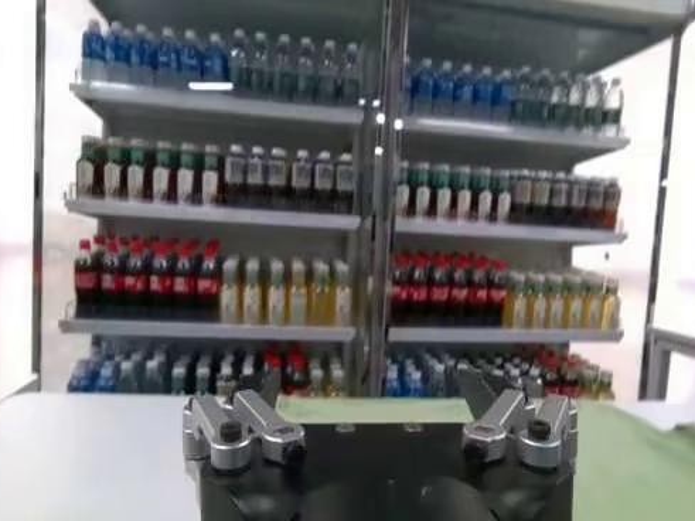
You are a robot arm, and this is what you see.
does the camera sit more than 280 centimetres from the spot at pixel <132, 105>
Write 1 for yes and 0 for no. Answer: 0
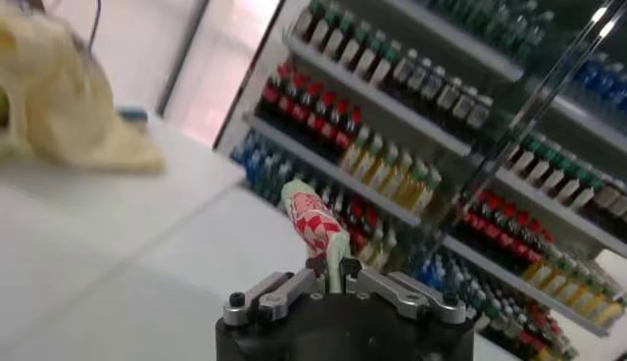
does the camera sit more than 90 centimetres from the spot at pixel <353, 160>
Write 1 for yes and 0 for no. Answer: 1
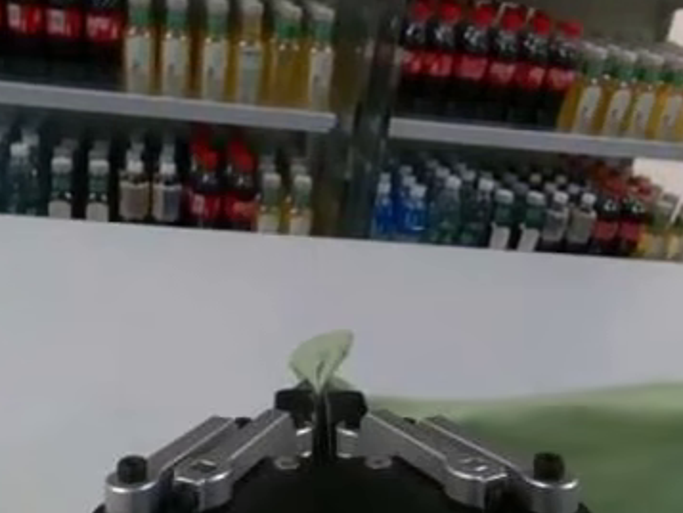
does the camera sit more than 50 centimetres from the spot at pixel <85, 448>
Write 1 for yes and 0 for no. Answer: 0
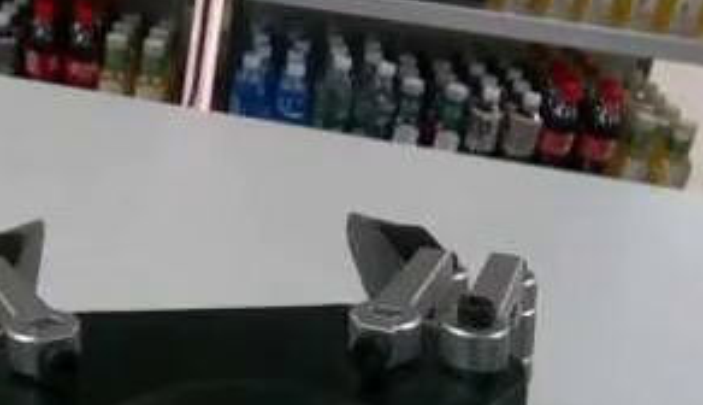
does the camera sit more than 70 centimetres from the spot at pixel <412, 138>
Write 1 for yes and 0 for no. Answer: 1
